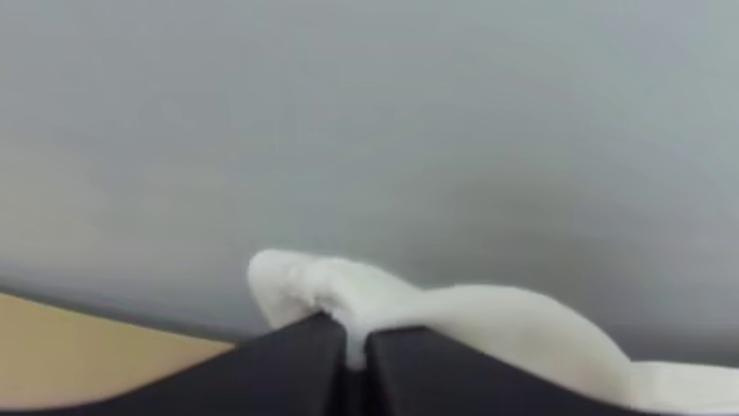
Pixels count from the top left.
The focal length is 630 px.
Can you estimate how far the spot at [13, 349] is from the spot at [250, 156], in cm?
17.1
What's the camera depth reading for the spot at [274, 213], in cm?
30.1
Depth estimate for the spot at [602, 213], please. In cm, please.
32.0
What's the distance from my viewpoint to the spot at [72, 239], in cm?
30.3
